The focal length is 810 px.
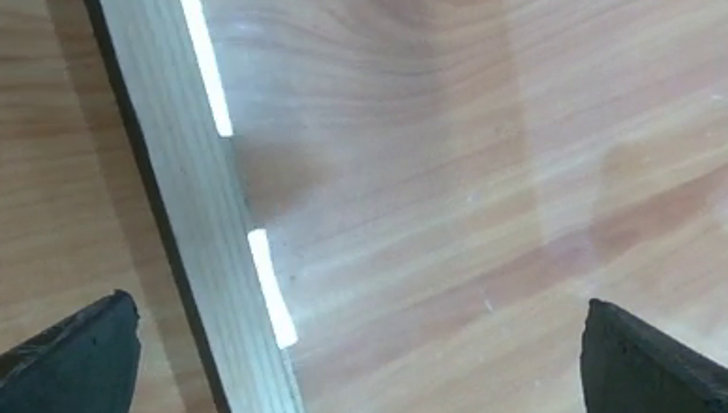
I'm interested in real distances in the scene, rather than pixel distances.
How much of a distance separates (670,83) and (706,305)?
0.269 ft

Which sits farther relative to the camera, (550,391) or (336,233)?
(550,391)

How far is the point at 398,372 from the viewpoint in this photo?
22.2cm

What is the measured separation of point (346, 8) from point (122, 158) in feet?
0.20

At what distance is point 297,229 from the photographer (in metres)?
0.20

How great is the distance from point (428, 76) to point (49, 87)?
8.9 centimetres

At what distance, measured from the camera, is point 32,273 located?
171mm

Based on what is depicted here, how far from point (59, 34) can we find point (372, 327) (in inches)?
4.15

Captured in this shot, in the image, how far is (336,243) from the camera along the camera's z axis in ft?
0.67

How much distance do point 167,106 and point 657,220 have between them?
0.17m

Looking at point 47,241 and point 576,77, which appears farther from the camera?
point 576,77

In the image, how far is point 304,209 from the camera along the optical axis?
197 mm

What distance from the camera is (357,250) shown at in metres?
0.21

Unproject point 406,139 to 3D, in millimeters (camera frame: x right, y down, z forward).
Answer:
(11, -17, 205)

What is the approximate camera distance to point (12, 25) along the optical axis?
0.16m

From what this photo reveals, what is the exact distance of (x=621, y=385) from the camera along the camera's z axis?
0.13 meters

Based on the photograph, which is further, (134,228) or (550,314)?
(550,314)

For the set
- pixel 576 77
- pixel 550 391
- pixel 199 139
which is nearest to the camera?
pixel 199 139

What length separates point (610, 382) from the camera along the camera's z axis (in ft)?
0.43

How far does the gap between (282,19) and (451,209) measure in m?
0.07

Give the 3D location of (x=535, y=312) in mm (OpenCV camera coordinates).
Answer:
(51, 32, 240)

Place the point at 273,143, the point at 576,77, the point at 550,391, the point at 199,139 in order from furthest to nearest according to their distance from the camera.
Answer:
the point at 550,391 > the point at 576,77 > the point at 273,143 > the point at 199,139

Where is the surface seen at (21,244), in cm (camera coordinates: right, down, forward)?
(-7.2, 0.8, 16.9)
